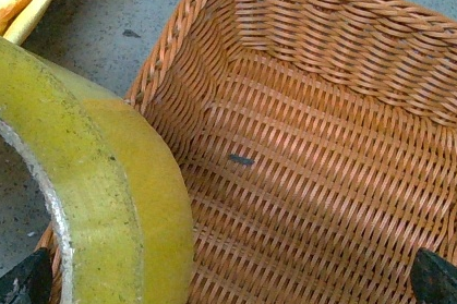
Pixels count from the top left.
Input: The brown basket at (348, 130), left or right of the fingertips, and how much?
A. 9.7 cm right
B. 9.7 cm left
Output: A.
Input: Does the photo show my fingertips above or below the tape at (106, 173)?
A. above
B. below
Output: B.
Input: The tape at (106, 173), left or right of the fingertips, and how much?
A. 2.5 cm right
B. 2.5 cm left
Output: B.
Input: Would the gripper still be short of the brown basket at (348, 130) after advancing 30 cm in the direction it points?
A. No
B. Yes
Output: A.
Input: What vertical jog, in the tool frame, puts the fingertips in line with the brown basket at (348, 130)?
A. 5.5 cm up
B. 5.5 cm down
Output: B.
